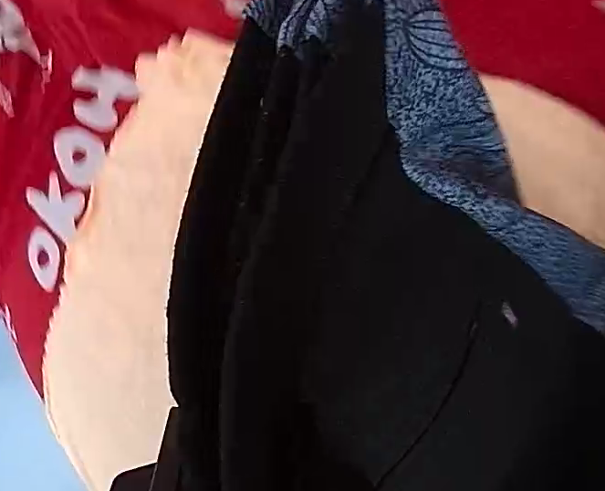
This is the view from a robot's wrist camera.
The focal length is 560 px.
* **point column 98, row 67 camera depth:** 62.6 cm
* **lens-to-point column 93, row 385 distance:** 54.3 cm
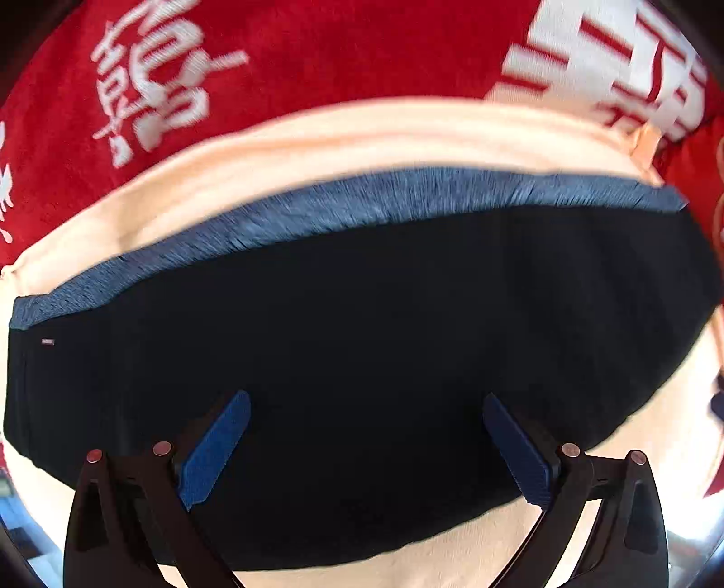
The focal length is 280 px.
* **point column 149, row 290 camera depth:** 13.9 cm
* **lens-to-point column 370, row 67 distance:** 12.5 cm
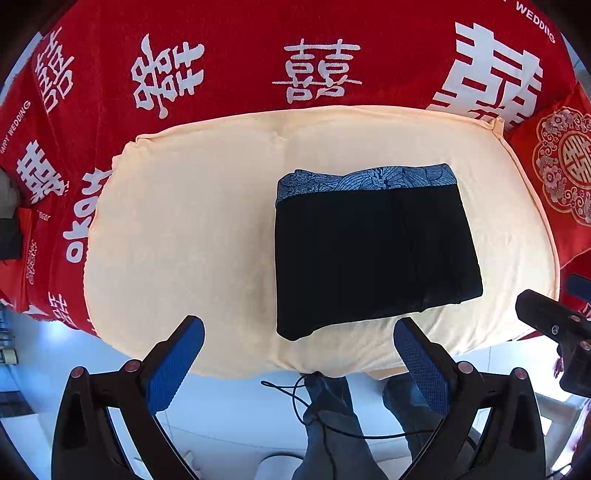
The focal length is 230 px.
* **point column 411, row 158 camera depth:** 38.1 cm
* **lens-to-point column 376, row 140 distance:** 39.6 cm
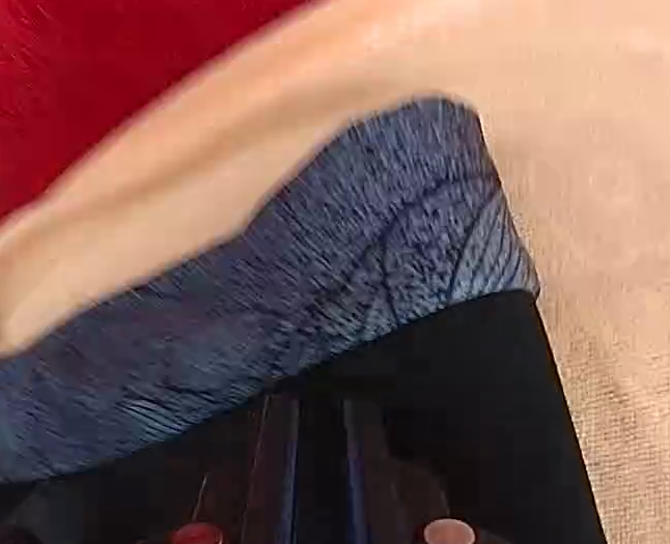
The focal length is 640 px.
* **point column 1, row 378 camera depth:** 26.1 cm
* **lens-to-point column 76, row 369 distance:** 22.6 cm
